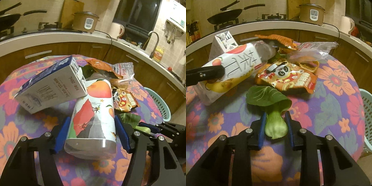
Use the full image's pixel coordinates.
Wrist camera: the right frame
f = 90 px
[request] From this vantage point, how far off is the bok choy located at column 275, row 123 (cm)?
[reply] Roughly 9.8 centimeters from the viewpoint.
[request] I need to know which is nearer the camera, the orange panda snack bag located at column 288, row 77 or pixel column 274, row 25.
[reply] The orange panda snack bag located at column 288, row 77 is in front.
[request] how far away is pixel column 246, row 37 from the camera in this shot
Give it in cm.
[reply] Estimated at 39.1 centimeters.
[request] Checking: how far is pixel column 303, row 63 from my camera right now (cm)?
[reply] Looks like 20.5 centimeters.
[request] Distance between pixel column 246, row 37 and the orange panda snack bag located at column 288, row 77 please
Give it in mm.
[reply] Estimated: 410 millimeters.
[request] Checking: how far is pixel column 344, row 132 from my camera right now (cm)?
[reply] Maybe 10.6 centimeters.
